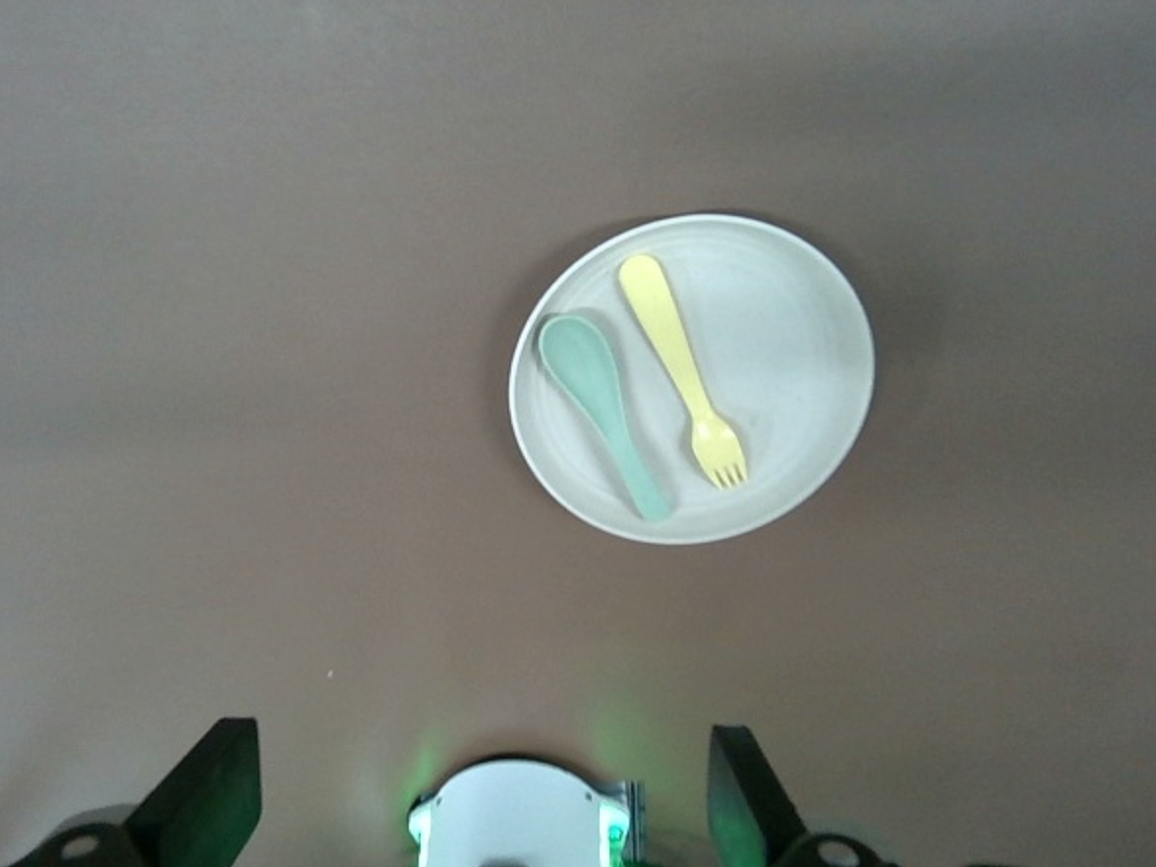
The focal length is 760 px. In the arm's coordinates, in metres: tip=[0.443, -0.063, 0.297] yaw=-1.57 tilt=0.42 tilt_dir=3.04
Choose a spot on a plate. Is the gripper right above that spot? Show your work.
Plate: at (777, 329)
Going straight down, the gripper lands at: (534, 333)
Offset right in the picture ≈ 0.135 m
Offset up in the picture ≈ 0.000 m
Picture right, in the arm's axes = (cos(yaw), sin(yaw)) = (cos(-1.57), sin(-1.57)) = (0.001, -1.000)
Picture up, in the arm's axes = (-sin(yaw), cos(yaw)) = (1.000, 0.001)
Move = offset right * picture right + offset up * picture up = 0.135 * (0.001, -1.000) + 0.000 * (1.000, 0.001) = (0.000, -0.135) m
Goal = tip + move = (0.443, -0.063) + (0.000, -0.135) = (0.443, -0.198) m
Length of the move = sqrt(0.000^2 + (-0.135)^2) = 0.135 m
Lined up (within 0.02 m)? 0.135 >= 0.02, so no
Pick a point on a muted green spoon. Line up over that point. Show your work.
Muted green spoon: at (577, 354)
Going straight down, the gripper lands at: (534, 333)
Offset right in the picture ≈ 0.024 m
Offset up in the picture ≈ -0.012 m
Picture right, in the arm's axes = (cos(yaw), sin(yaw)) = (cos(-1.57), sin(-1.57)) = (0.001, -1.000)
Picture up, in the arm's axes = (-sin(yaw), cos(yaw)) = (1.000, 0.001)
Move = offset right * picture right + offset up * picture up = 0.024 * (0.001, -1.000) + (-0.012) * (1.000, 0.001) = (-0.012, -0.024) m
Goal = tip + move = (0.443, -0.063) + (-0.012, -0.024) = (0.431, -0.087) m
Length of the move = sqrt((-0.012)^2 + (-0.024)^2) = 0.027 m
Lined up before moving (within 0.02 m)? 0.027 >= 0.02, so no
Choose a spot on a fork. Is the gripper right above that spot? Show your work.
Fork: at (716, 447)
Going straight down, the gripper lands at: (534, 333)
Offset right in the picture ≈ 0.108 m
Offset up in the picture ≈ -0.072 m
Picture right, in the arm's axes = (cos(yaw), sin(yaw)) = (cos(-1.57), sin(-1.57)) = (0.001, -1.000)
Picture up, in the arm's axes = (-sin(yaw), cos(yaw)) = (1.000, 0.001)
Move = offset right * picture right + offset up * picture up = 0.108 * (0.001, -1.000) + (-0.072) * (1.000, 0.001) = (-0.072, -0.108) m
Goal = tip + move = (0.443, -0.063) + (-0.072, -0.108) = (0.371, -0.171) m
Length of the move = sqrt((-0.072)^2 + (-0.108)^2) = 0.130 m
Lined up (within 0.02 m)? 0.130 >= 0.02, so no
